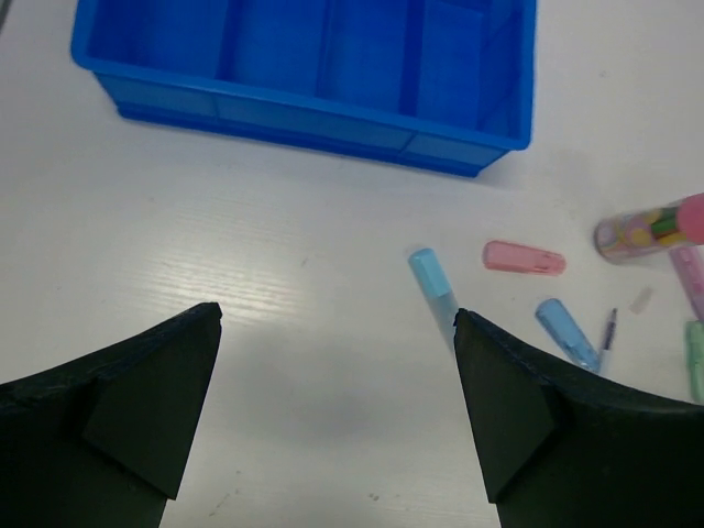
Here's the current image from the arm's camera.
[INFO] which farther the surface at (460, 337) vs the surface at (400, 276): the surface at (400, 276)
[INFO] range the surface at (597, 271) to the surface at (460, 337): 37.6 cm
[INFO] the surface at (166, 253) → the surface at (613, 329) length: 43.6 cm
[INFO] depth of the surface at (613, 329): 43.8 cm
